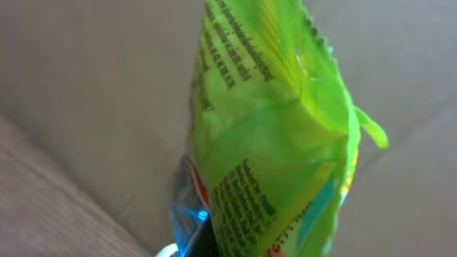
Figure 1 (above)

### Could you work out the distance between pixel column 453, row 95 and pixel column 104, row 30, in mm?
348mm

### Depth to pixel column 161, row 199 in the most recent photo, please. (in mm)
314mm

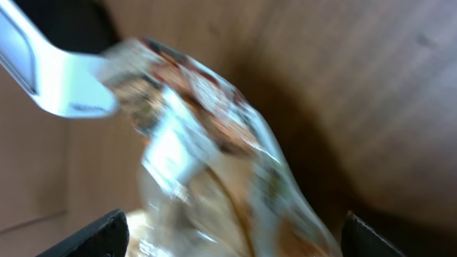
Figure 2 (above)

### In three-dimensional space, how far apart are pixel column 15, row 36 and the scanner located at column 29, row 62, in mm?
22mm

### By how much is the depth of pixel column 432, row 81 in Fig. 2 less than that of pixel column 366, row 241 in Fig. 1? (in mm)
195mm

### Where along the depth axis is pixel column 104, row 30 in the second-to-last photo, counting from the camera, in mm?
293mm

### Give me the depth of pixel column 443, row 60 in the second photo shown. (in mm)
72mm

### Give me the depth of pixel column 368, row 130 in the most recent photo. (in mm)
90mm

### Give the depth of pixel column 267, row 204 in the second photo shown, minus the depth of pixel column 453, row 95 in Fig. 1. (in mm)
-130mm

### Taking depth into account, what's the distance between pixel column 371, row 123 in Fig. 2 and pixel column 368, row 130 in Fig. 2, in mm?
3mm

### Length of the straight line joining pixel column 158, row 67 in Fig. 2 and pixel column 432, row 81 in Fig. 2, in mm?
100mm

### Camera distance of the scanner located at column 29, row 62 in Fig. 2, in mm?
213mm

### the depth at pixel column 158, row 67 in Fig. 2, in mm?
117mm

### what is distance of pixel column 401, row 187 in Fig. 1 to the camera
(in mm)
252mm

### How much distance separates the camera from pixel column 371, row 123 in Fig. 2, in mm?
89mm

